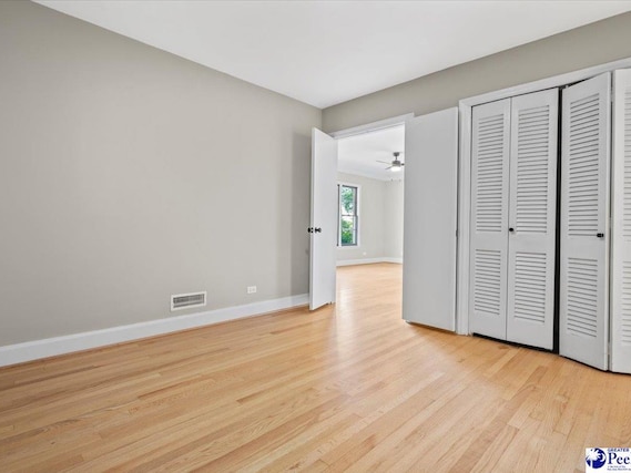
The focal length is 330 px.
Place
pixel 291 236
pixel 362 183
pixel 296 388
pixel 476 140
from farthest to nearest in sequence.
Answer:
1. pixel 362 183
2. pixel 291 236
3. pixel 476 140
4. pixel 296 388

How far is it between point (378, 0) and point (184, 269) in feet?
9.55

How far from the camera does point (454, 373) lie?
2.43 meters

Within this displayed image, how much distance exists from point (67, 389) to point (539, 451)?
2687 mm

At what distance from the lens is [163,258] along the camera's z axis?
10.6ft

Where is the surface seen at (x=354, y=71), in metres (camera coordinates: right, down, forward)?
(0.41, -1.76, 3.59)

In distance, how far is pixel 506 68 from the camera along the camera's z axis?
3175 millimetres

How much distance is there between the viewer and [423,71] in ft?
11.8

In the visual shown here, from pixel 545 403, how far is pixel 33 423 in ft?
9.41

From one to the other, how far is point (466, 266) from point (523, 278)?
489 millimetres

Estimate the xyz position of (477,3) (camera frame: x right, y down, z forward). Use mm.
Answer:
(1206, -1739, 2541)

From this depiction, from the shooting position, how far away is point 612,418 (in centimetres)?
188

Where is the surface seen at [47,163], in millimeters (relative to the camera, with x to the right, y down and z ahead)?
(-2117, -576, 2569)

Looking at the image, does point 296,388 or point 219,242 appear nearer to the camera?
point 296,388

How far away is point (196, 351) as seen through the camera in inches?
110

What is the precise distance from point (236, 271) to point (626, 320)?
3.45 meters

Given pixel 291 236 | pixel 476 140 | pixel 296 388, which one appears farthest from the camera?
pixel 291 236

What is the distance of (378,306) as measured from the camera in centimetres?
457

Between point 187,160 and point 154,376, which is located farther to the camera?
point 187,160

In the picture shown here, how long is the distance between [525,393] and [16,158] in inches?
154

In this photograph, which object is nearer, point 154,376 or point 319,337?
point 154,376

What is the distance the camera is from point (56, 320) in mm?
2628

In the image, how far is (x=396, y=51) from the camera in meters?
3.18
